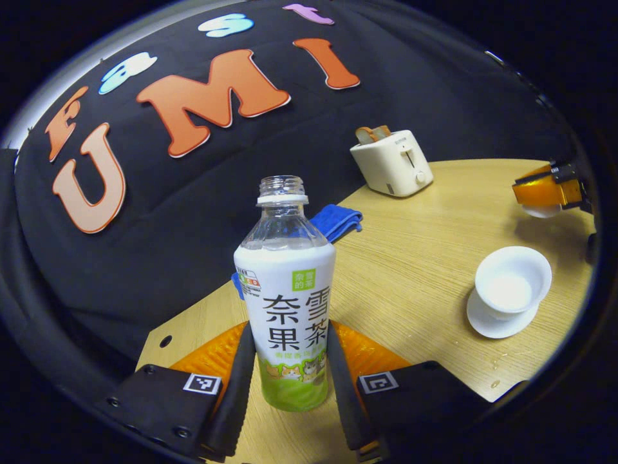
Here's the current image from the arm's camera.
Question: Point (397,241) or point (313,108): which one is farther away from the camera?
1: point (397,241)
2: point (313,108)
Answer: 2

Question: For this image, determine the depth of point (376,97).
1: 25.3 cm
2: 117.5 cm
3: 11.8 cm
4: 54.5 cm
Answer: 4

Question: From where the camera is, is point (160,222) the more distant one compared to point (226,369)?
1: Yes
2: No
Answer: 1

